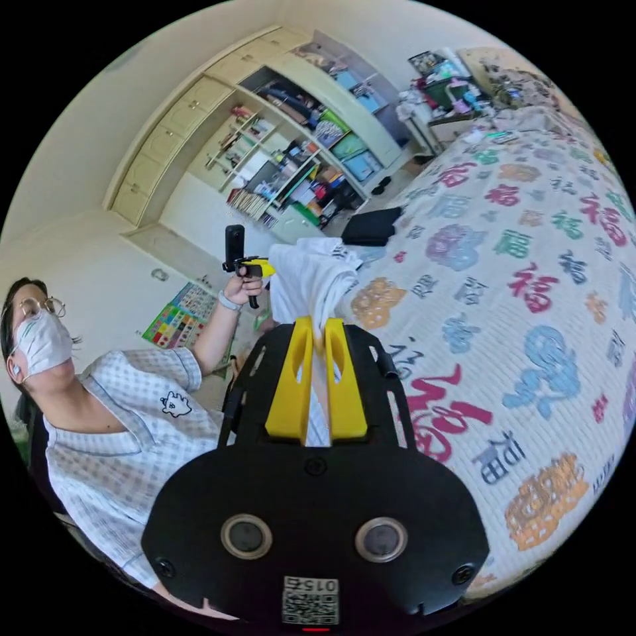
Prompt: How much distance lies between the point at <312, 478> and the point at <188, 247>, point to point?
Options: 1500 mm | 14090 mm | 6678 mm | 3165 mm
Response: 3165 mm

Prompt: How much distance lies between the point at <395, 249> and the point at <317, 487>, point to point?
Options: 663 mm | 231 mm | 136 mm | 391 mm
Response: 663 mm

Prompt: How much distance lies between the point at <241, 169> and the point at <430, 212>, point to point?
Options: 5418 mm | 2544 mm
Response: 2544 mm

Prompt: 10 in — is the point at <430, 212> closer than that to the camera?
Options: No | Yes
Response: No

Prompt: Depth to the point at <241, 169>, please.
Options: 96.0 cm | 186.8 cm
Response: 186.8 cm

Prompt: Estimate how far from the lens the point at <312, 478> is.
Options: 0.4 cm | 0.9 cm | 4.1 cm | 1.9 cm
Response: 4.1 cm

